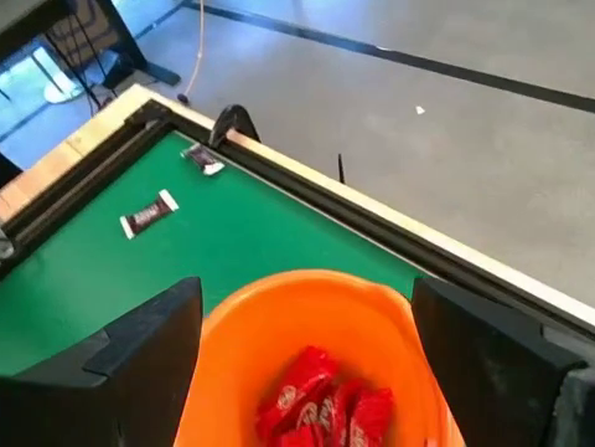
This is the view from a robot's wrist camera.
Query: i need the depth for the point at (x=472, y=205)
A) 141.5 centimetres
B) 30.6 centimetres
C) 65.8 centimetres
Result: A
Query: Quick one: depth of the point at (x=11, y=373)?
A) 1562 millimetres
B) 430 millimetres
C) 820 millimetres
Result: B
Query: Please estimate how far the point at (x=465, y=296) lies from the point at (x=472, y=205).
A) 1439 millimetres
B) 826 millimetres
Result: A
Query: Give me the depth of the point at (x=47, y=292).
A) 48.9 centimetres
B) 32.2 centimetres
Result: A
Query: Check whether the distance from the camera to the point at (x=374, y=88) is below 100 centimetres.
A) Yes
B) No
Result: B
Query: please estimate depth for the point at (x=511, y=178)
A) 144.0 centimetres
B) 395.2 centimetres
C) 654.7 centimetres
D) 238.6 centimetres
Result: A
